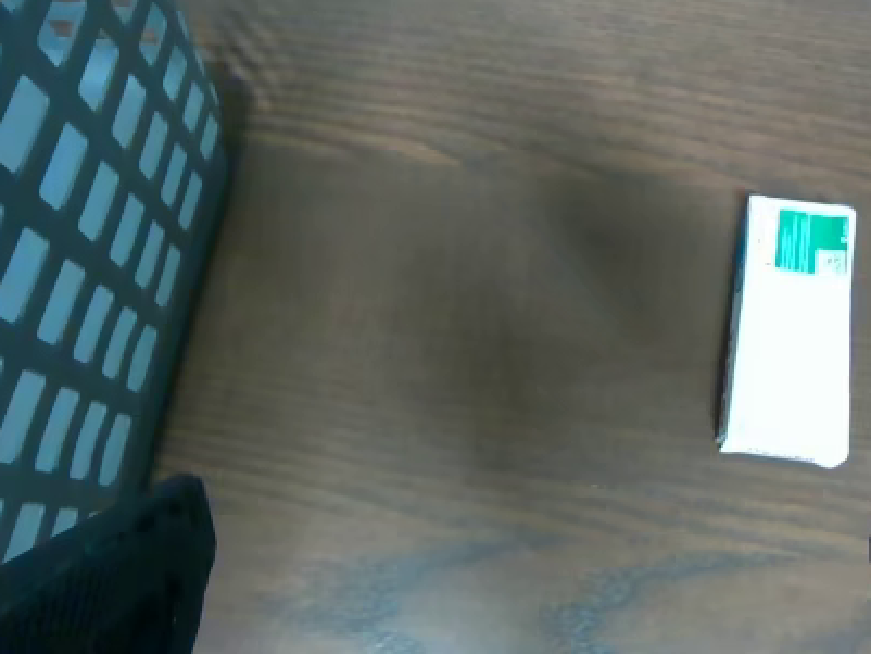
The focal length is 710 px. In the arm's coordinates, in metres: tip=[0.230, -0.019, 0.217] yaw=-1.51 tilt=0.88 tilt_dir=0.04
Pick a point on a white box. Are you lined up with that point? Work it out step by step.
White box: at (785, 413)
Where the gripper would land if lowered straight down: (519, 561)
Error right in the image ≈ 0.113 m
Error up in the image ≈ 0.058 m
Image right, in the arm's axes = (cos(yaw), sin(yaw)) = (cos(-1.51), sin(-1.51)) = (0.061, -0.998)
Image up, in the arm's axes = (-sin(yaw), cos(yaw)) = (0.998, 0.061)
Move = error right × image right + error up × image up = 0.113 × (0.061, -0.998) + 0.058 × (0.998, 0.061) = (0.065, -0.109) m
Goal = tip + move = (0.230, -0.019) + (0.065, -0.109) = (0.295, -0.128) m
Length of the move = √(0.065² + (-0.109)²) = 0.127 m
Lined up (within 0.02 m)? 0.127 ≥ 0.02, so no
